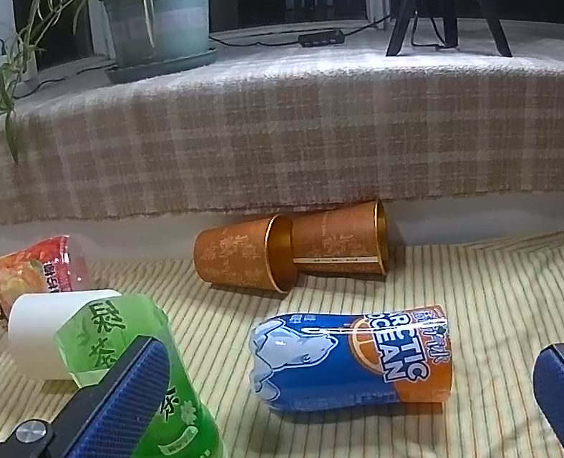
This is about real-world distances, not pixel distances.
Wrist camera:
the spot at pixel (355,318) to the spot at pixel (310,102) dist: 20.4 cm
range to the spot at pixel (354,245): 38.9 cm
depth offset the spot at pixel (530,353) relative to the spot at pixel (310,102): -9.8 cm
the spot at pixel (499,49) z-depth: 38.2 cm
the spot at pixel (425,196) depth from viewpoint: 41.4 cm
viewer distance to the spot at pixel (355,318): 27.7 cm
